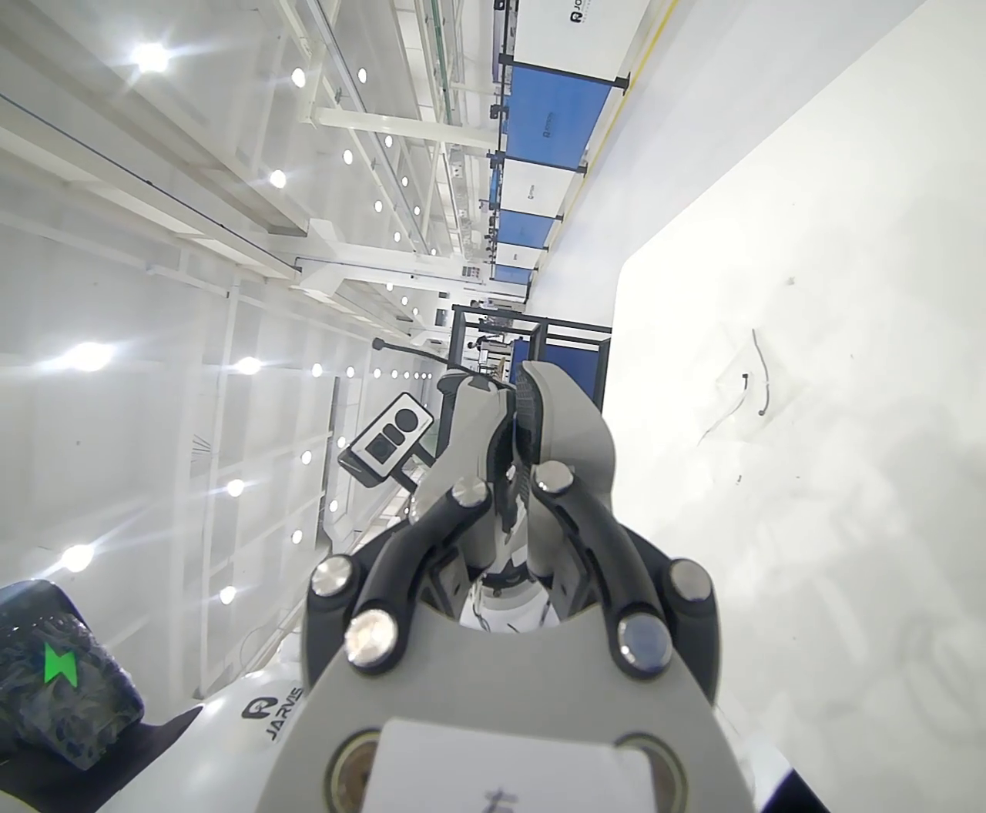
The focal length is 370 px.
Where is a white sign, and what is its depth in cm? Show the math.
Location: (587, 38)
Endpoints: (516, 30), (632, 40)
Size in the image = √((632 - 516)² + (40 - 30)²) = 116 px
Physical size ≈ 94.8 cm
Depth = focal length × physical size / size in the image = 370 × 94.8 / 116 = 302.4 cm
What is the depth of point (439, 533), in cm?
7.8
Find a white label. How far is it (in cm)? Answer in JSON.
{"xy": [436, 769], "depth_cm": 4.3}
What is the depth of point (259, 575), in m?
4.466
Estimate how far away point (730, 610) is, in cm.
37.1
